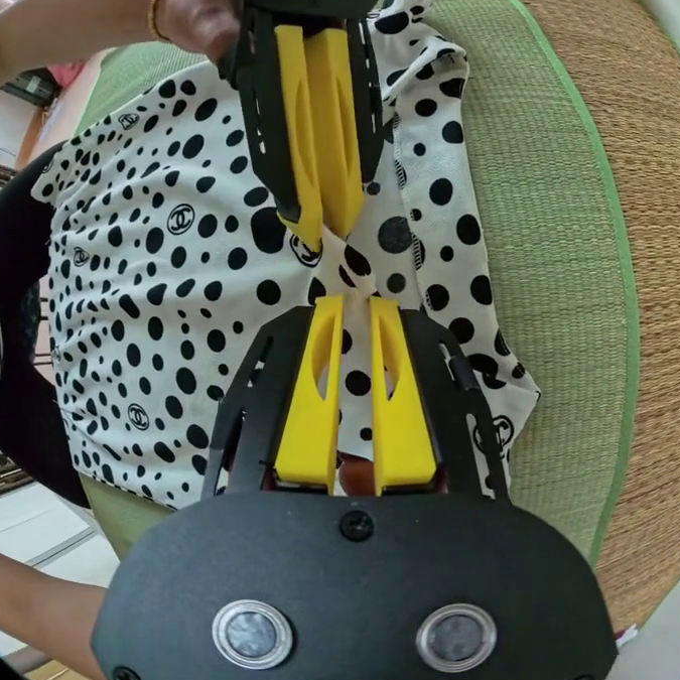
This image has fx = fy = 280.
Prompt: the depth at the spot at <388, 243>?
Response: 197 mm.

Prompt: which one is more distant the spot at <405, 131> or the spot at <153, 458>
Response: The spot at <153, 458>.

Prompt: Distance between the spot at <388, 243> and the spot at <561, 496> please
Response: 265 mm.

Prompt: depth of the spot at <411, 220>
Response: 191 mm.

